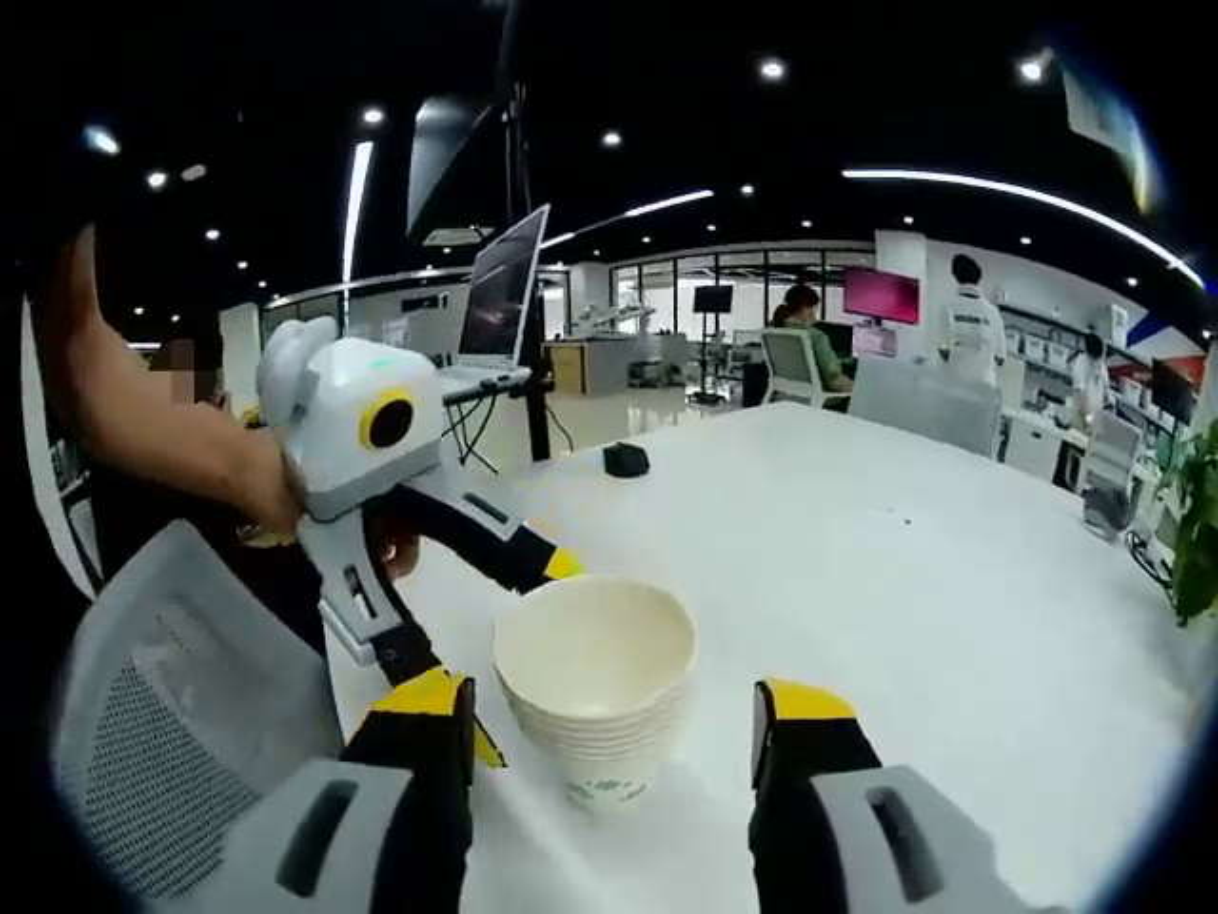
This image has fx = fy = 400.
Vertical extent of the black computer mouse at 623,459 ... 3.3 cm.
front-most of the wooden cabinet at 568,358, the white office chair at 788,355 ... The white office chair.
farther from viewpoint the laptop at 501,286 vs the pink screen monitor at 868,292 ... The pink screen monitor.
